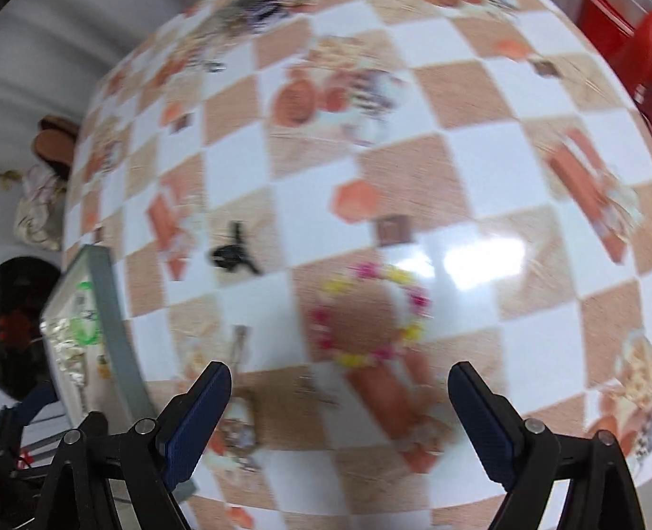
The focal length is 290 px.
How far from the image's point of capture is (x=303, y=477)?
0.591 ft

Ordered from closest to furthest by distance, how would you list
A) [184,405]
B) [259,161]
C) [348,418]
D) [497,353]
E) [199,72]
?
[184,405]
[497,353]
[348,418]
[259,161]
[199,72]

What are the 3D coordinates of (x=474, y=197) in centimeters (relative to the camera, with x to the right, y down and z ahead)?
(9.4, -4.4, 16.6)

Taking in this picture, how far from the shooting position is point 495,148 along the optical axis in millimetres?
163

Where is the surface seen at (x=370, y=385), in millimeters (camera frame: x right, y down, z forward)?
(28, 77, 174)

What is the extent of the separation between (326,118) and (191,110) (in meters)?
0.159

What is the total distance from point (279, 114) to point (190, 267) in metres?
0.147

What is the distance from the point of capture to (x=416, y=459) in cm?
15.8

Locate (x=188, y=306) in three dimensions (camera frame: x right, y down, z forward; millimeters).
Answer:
(-116, 33, 225)

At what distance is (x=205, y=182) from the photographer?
0.762 ft

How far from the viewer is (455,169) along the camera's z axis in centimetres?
17.1

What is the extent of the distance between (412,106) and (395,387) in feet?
0.640

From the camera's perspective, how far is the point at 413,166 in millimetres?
180

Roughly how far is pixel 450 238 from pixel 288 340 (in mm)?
126

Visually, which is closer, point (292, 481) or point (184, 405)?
point (184, 405)

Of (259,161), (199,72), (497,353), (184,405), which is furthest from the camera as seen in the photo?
(199,72)

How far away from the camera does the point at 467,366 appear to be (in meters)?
0.096

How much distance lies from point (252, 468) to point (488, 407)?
20.8cm

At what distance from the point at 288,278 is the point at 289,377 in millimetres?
69

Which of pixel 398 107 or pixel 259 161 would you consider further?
pixel 259 161

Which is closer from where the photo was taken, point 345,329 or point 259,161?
point 345,329

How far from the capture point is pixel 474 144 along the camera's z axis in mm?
168

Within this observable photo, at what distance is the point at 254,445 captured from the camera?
0.640 ft
